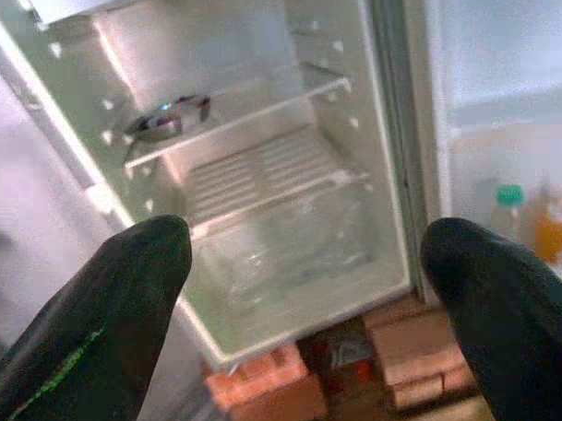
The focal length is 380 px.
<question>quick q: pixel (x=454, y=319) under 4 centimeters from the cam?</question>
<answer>no</answer>
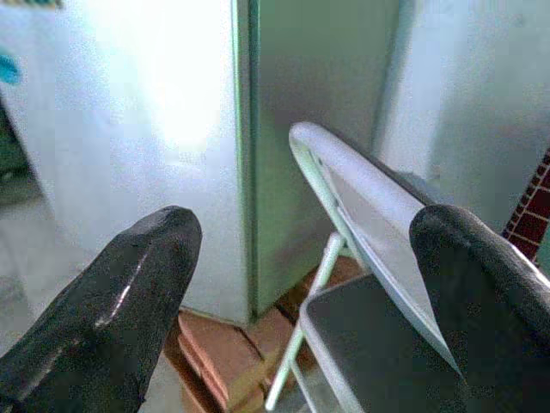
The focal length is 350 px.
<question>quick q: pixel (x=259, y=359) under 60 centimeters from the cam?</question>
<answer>no</answer>
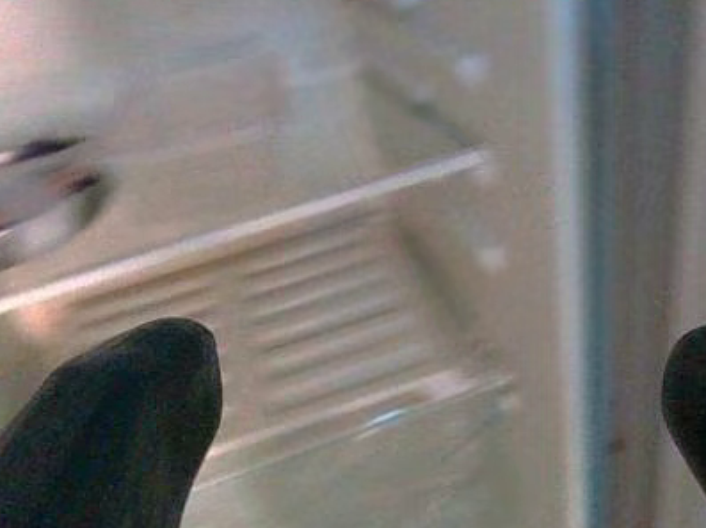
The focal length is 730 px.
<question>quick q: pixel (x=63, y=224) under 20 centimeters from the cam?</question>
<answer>no</answer>
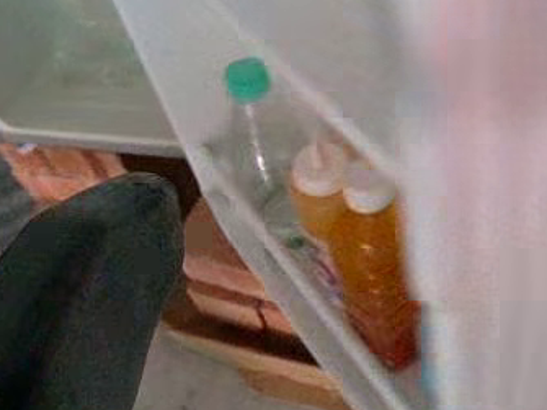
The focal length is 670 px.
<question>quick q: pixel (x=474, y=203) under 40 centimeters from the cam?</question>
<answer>yes</answer>
